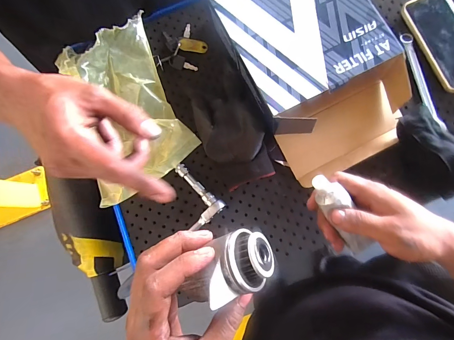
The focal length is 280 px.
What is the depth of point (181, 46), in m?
0.45
